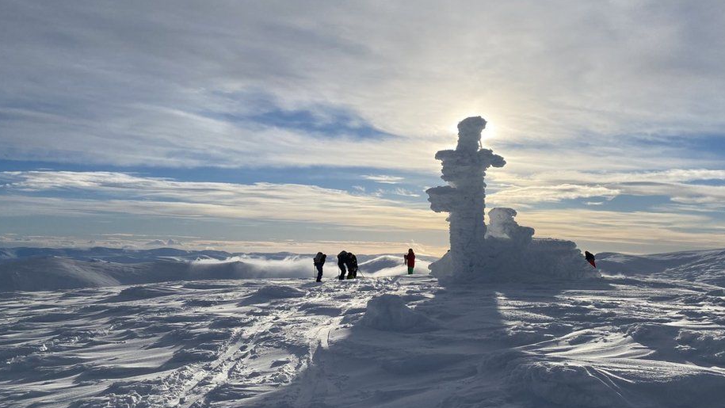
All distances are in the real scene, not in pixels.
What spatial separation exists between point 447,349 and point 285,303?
33.4ft

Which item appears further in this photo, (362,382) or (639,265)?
(639,265)

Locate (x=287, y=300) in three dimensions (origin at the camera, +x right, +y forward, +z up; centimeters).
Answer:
(-329, 2052, -424)

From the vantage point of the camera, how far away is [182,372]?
395 inches

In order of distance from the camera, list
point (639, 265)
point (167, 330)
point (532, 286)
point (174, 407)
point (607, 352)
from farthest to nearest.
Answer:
1. point (639, 265)
2. point (532, 286)
3. point (167, 330)
4. point (607, 352)
5. point (174, 407)

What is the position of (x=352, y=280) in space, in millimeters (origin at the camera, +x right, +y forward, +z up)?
(-586, 29423, -4848)

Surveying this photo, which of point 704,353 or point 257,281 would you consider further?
point 257,281

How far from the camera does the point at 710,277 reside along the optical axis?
125ft

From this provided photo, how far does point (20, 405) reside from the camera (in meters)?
8.78

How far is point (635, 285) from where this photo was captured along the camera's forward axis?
24.5 metres

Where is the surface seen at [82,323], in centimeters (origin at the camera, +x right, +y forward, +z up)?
(-992, 1672, -425)

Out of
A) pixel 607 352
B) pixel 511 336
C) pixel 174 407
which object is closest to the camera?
pixel 174 407

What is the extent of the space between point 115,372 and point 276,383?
407 centimetres

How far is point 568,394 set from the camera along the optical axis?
275 inches

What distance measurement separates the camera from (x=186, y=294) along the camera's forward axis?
24.7 metres

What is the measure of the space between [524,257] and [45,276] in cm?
7949

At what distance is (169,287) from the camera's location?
1086 inches

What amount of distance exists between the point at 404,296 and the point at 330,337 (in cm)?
753

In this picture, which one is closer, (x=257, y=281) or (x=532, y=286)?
(x=532, y=286)

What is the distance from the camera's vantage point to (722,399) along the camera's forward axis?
7.09 meters

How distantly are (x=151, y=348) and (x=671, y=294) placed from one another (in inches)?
801

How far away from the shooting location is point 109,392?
9.01m

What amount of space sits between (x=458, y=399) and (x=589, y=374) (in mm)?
2068
